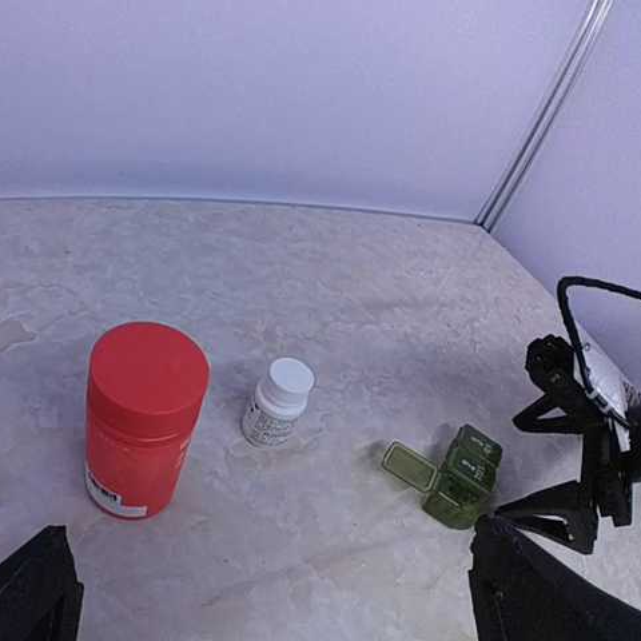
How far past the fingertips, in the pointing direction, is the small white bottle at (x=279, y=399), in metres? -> 0.168 metres.
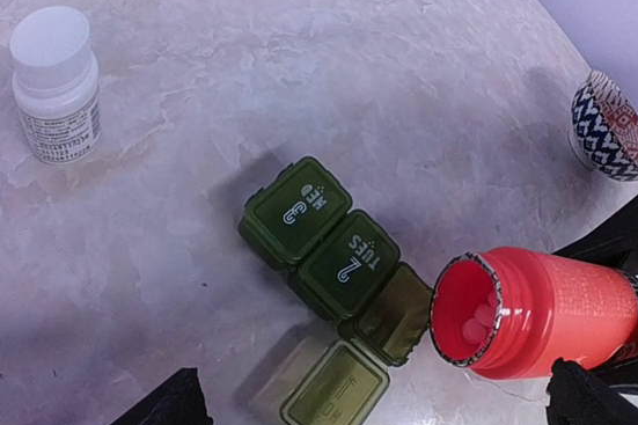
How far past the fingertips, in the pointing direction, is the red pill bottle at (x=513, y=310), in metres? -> 0.031 metres.
